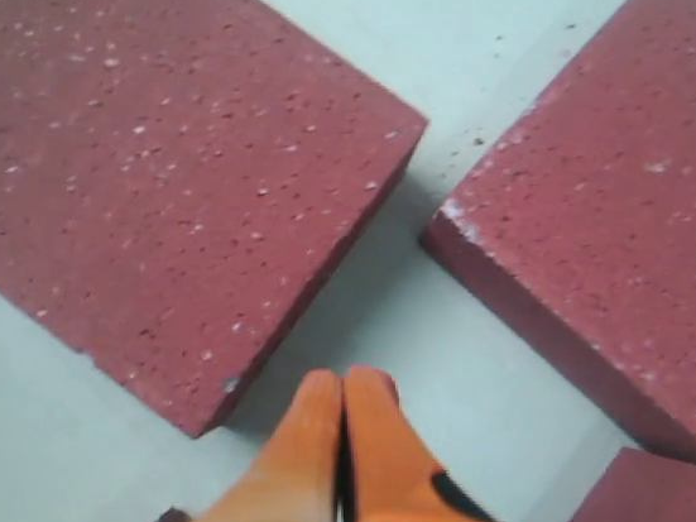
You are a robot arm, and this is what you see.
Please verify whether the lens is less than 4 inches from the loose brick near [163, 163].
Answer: no
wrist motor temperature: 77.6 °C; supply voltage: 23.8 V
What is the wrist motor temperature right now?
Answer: 77.6 °C
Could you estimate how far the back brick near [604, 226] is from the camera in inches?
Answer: approximately 7.6 inches
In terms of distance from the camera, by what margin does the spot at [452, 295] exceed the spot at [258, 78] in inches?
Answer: approximately 1.8 inches
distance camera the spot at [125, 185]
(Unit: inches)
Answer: approximately 7.2 inches
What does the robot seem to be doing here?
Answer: Picking up or arranging bricks.
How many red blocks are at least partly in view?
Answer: There are three red blocks at least partly in view.
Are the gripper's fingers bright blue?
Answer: No, they're orange.
